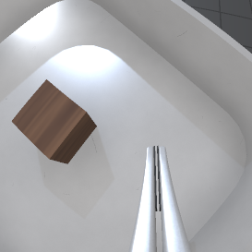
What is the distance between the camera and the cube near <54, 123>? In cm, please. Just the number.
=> 16.2
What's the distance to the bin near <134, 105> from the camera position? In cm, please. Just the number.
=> 20.9
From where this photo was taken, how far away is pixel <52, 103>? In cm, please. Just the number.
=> 16.5
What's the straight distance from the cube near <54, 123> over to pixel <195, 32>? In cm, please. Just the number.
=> 12.5
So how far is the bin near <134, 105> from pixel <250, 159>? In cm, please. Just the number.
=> 11.9
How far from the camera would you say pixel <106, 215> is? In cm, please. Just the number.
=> 18.7
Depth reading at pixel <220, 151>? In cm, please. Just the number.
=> 19.4
